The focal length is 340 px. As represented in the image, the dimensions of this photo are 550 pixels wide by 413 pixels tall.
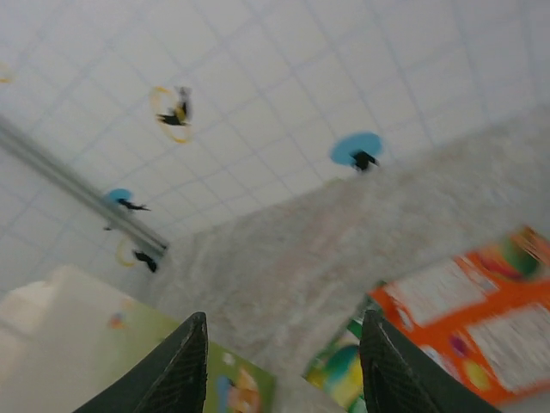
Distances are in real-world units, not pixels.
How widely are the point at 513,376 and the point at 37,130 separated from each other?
0.814 m

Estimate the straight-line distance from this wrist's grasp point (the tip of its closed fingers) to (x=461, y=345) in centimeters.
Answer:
23.6

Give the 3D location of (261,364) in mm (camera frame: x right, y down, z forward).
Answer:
(-21, 200, 426)

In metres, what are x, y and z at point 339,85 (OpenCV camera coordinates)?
(0.087, -0.172, 0.476)

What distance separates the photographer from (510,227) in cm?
34.2

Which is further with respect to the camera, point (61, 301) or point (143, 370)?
point (61, 301)

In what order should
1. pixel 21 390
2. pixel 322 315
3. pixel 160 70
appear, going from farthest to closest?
pixel 160 70 → pixel 322 315 → pixel 21 390

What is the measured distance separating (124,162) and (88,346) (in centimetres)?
50.7

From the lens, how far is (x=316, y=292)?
44.6 centimetres

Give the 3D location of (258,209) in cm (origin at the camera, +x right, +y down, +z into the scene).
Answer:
(-4.0, 0.5, 67.6)

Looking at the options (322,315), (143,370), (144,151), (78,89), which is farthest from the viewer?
(144,151)

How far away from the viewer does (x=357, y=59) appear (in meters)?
0.445

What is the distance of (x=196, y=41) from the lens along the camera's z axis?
469mm

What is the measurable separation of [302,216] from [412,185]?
0.611 feet

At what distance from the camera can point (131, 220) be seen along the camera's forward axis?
31.98 inches

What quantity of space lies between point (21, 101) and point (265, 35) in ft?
1.593

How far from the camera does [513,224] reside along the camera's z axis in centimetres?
34.2

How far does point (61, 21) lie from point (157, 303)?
0.512 m

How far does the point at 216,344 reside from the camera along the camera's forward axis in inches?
13.58

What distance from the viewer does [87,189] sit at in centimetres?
74.6

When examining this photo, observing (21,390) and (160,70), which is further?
(160,70)

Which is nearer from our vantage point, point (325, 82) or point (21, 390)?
point (21, 390)

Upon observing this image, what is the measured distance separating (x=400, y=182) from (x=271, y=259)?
233mm

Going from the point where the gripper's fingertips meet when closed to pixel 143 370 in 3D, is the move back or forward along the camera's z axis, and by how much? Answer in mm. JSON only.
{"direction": "back", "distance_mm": 32}

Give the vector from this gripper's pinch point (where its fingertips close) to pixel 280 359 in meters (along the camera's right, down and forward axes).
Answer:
(0.001, 0.153, 0.318)

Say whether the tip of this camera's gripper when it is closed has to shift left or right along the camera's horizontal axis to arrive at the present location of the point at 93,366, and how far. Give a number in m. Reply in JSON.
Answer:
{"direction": "left", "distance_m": 0.137}

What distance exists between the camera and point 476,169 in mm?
415
